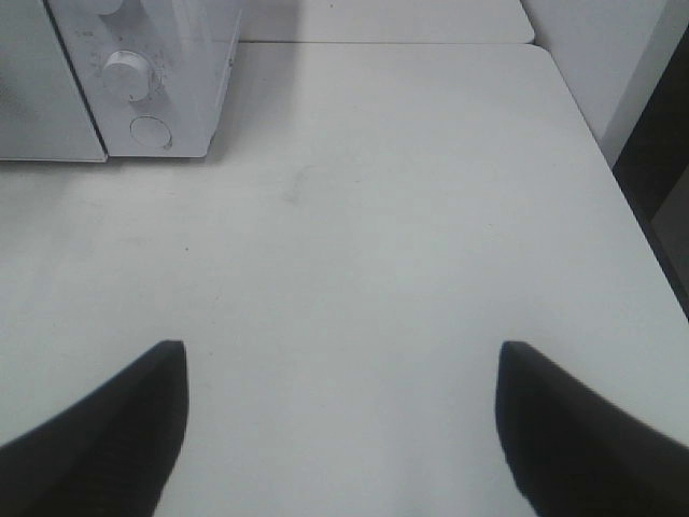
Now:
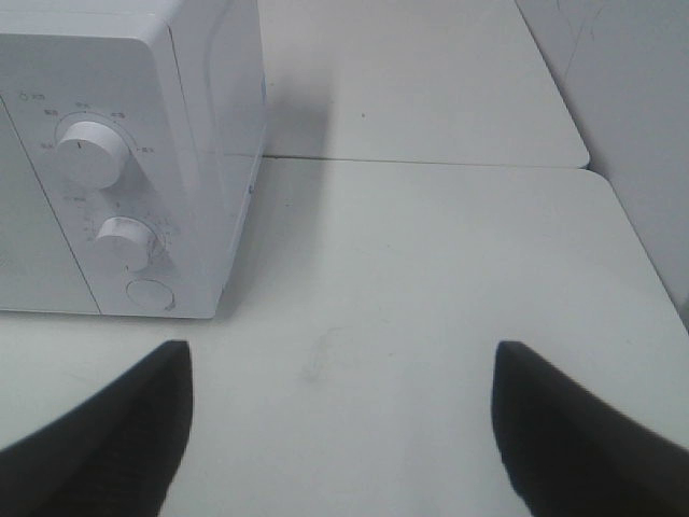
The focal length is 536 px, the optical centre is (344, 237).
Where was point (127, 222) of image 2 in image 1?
[129, 54]
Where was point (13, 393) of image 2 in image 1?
[39, 216]
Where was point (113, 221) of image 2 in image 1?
[117, 54]
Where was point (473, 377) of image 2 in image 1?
[425, 195]
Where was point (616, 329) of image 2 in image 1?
[546, 158]
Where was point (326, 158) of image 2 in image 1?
[297, 41]
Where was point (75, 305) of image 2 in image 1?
[86, 147]
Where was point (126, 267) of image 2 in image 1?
[130, 96]
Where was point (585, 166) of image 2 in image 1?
[531, 41]
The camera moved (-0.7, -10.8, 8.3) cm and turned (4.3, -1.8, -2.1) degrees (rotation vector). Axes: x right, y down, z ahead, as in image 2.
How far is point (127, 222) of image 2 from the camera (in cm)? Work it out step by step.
Match in image 1: (129, 54)
Lens distortion: small
Without the rotation = (129, 54) rotated by (-4.3, 1.8, 2.1) degrees = (159, 93)
Parallax in y = 93 − 222 = -129 px
Pixels from centre = 93 − 237 = -144 px
Depth = (focal length × move down − pixels from centre × move ahead) / parallax = (536 × (-10.8) − (-144) × 8.3) / (-129) = (-5788.8 − (-1195.2)) / (-129) = -4593.6 / (-129) = 35.6 cm
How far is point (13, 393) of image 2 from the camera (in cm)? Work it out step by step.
Match in image 1: (39, 216)
Lens distortion: small
Without the rotation = (39, 216) rotated by (-4.3, 1.8, 2.1) degrees = (61, 246)
Parallax in y = 246 − 393 = -147 px
Pixels from centre = 246 − 237 = 9 px
Depth = (focal length × move down − pixels from centre × move ahead) / parallax = (536 × (-10.8) − 9 × 8.3) / (-147) = (-5788.8 − 74.7) / (-147) = -5863.5 / (-147) = 39.9 cm
